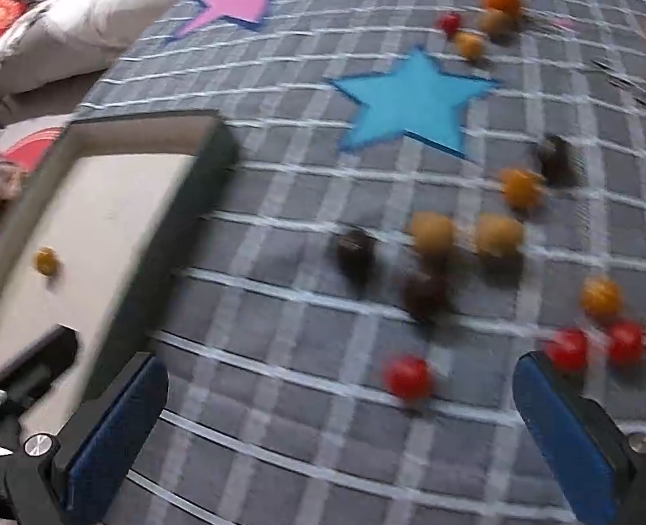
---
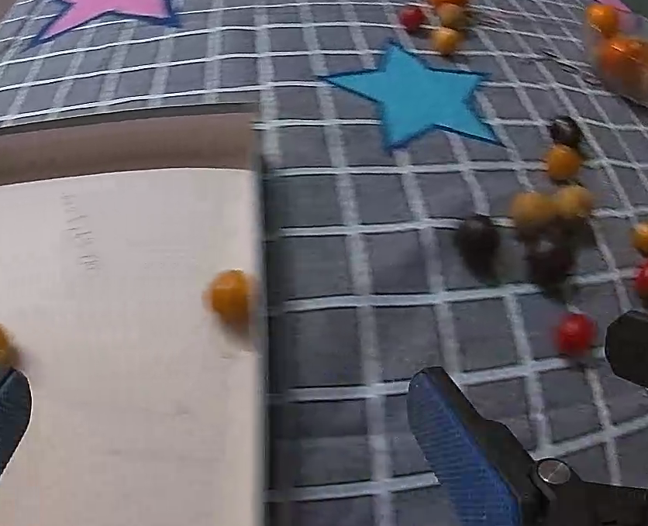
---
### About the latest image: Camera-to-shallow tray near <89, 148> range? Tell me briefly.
The shallow tray near <89, 148> sits about 0.251 m away.

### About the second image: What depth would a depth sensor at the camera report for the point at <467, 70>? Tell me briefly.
Around 0.341 m.

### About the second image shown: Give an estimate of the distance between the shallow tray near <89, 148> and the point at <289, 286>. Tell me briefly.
About 0.146 m.

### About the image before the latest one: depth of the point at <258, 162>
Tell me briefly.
Looks like 0.277 m.

